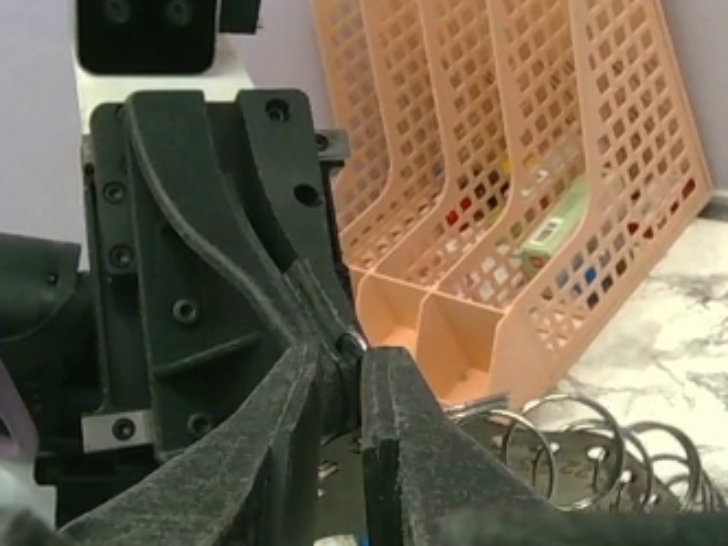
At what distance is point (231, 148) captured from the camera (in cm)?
23.4

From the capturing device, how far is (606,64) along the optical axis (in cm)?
64.0

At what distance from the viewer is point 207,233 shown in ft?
0.682

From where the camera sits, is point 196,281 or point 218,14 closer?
point 196,281

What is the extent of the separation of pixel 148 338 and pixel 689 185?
62.5cm

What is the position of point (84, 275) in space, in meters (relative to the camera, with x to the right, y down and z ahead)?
(-0.094, 0.001, 0.292)

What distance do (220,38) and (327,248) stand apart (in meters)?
0.105

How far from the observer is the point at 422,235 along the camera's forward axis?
31.55 inches

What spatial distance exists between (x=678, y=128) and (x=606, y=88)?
0.347ft

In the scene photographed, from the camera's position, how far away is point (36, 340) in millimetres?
282

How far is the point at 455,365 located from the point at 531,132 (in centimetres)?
20.4

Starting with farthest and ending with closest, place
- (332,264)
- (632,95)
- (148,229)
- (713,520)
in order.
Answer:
(632,95)
(148,229)
(332,264)
(713,520)

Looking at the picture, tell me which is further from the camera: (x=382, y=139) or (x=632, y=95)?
(x=382, y=139)

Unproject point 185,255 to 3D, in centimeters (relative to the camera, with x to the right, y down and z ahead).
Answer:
(-4.6, -0.5, 22.6)

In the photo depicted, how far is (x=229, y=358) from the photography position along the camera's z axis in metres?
0.215

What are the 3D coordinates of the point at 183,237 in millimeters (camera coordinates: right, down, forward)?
(-43, -8, 208)

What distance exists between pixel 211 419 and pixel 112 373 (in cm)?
3.3

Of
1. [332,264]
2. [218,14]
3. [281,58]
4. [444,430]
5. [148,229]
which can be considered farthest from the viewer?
[281,58]

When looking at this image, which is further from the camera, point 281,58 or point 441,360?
point 281,58

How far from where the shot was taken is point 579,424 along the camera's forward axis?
607mm

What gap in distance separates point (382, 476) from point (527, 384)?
57.1 centimetres

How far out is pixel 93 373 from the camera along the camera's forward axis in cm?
30.2

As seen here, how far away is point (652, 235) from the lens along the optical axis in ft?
2.364
